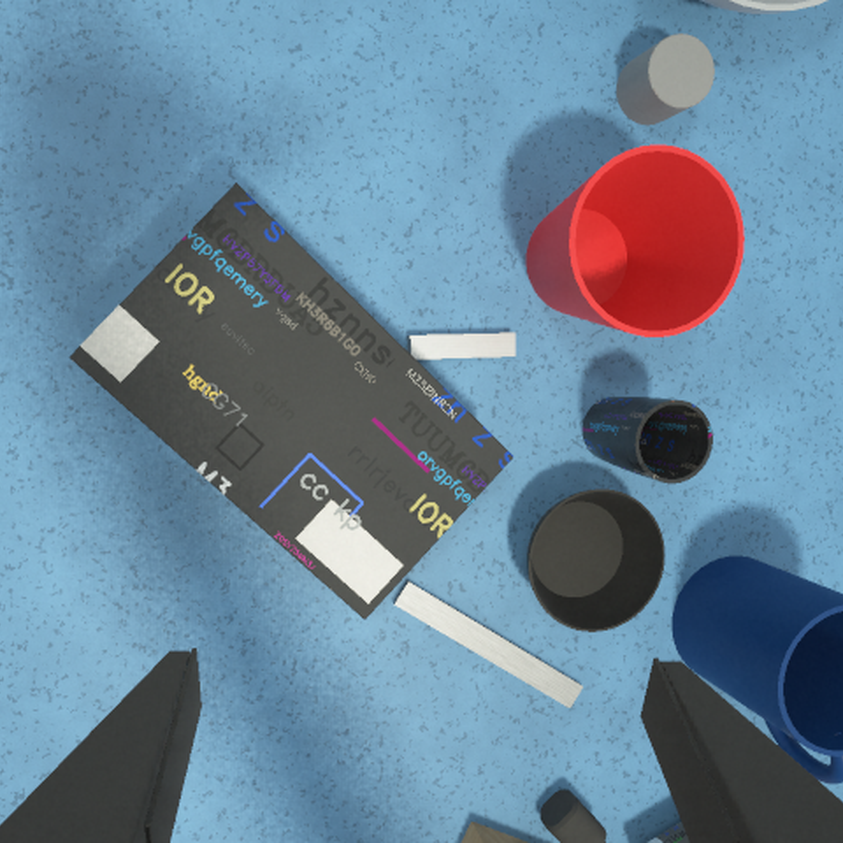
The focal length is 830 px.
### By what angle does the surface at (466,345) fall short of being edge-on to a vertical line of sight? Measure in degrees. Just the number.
90

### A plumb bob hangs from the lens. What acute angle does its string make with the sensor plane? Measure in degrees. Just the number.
74

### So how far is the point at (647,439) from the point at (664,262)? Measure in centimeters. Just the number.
10.3

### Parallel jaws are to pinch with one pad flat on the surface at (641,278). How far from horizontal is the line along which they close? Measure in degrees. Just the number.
9

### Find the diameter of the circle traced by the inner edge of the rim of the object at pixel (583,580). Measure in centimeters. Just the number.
7.8

